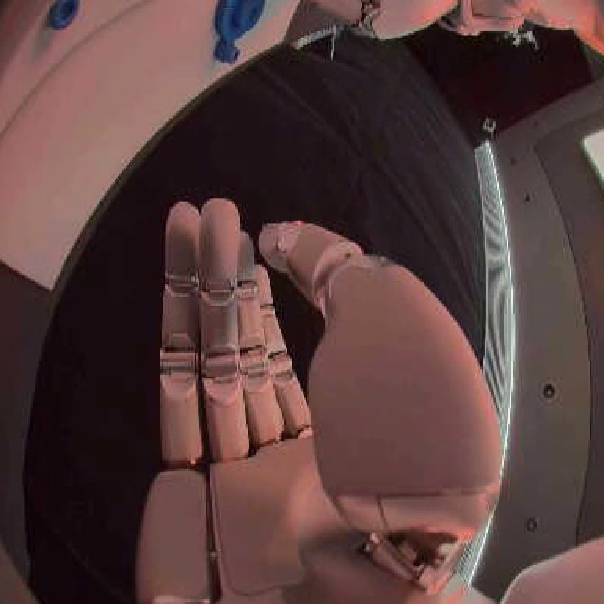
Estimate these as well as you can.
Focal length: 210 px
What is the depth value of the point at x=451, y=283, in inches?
Approximately 42 inches
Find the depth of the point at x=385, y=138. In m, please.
Approximately 0.89 meters
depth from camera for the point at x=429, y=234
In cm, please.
Approximately 98 centimeters
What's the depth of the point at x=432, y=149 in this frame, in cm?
Approximately 112 centimeters
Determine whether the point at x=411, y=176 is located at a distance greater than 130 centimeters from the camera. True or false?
False
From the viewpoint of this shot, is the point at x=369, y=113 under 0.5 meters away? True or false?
False
